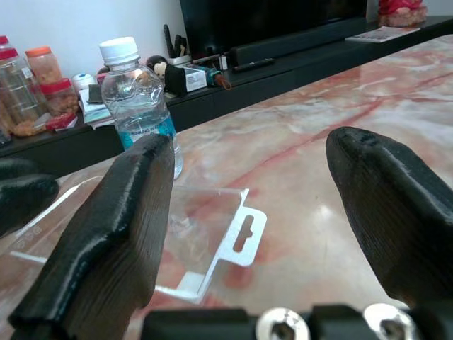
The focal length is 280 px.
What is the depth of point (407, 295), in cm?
6.3
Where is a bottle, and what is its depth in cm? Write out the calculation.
Location: (132, 88)
Opposite edges: (112, 117), (164, 103)
Apparent span = sqrt((164 - 112)**2 + (117 - 103)**2) = 54 px
True span ~ 4.7 cm
Distance from the camera = focal length * true span / apparent span = 280 * 4.7 / 54 = 24.4 cm
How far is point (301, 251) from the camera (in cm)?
18.1
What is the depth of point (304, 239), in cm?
18.9
